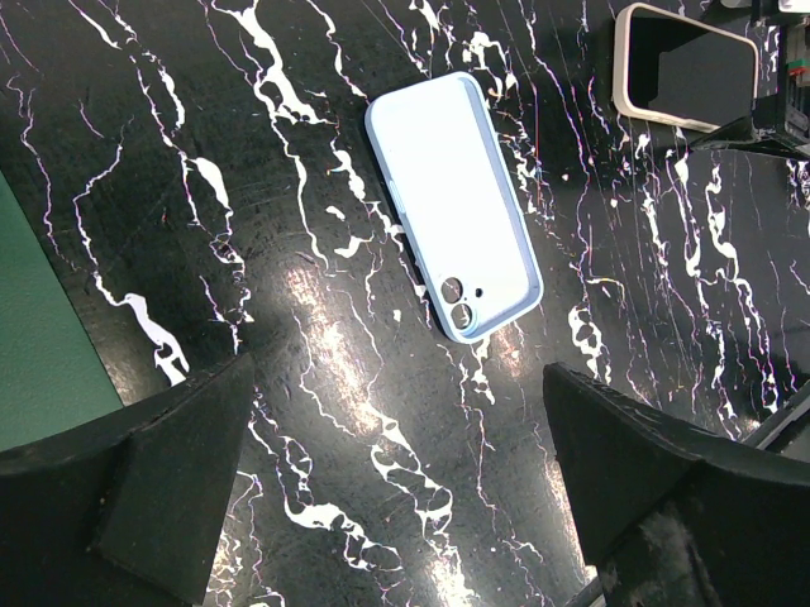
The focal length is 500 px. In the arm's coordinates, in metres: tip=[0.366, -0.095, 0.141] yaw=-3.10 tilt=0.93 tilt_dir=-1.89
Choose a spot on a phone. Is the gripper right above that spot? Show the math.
Phone: at (432, 133)
Where the gripper would land: (300, 339)
Error right in the image ≈ 0.074 m
Error up in the image ≈ 0.120 m
Image right, in the arm's axes = (cos(yaw), sin(yaw)) = (cos(-3.10), sin(-3.10)) = (-0.999, -0.042)
Image up, in the arm's axes = (-sin(yaw), cos(yaw)) = (0.042, -0.999)
Move = error right * image right + error up * image up = 0.074 * (-0.999, -0.042) + 0.120 * (0.042, -0.999) = (-0.069, -0.123) m
New position = tip + move = (0.366, -0.095) + (-0.069, -0.123) = (0.297, -0.218) m
Distance to move = sqrt((-0.069)^2 + (-0.123)^2) = 0.141 m
Lined up (within 0.02 m)? 0.141 >= 0.02, so no
